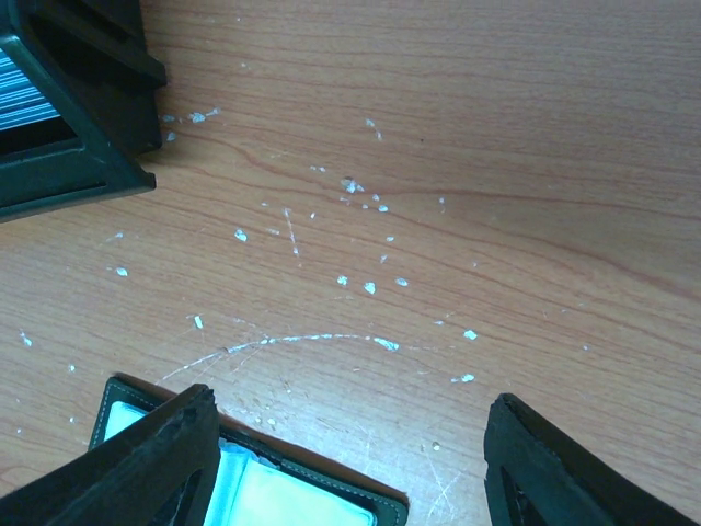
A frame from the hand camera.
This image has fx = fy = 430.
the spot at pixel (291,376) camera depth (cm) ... 19.2
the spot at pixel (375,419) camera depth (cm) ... 18.4
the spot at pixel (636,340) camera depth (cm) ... 15.9
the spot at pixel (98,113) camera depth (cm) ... 15.6
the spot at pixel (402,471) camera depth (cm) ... 18.2
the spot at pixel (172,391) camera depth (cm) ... 20.8
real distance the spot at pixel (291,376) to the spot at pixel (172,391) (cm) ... 6.4
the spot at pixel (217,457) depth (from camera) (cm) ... 9.6
